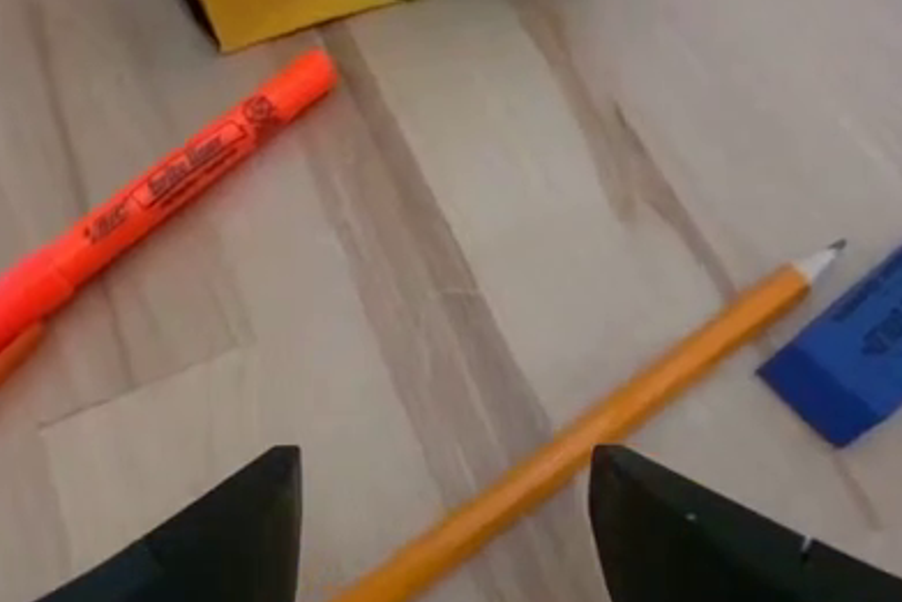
[request] Relative to the orange pen at 72,261, is the camera's pointing error a leftward one?
[reply] no
[request] Suppose a gust pushed the orange pen at 72,261 rightward in the camera's view. Would that bring it nearer to the pencil at 554,469 side to side?
[reply] yes
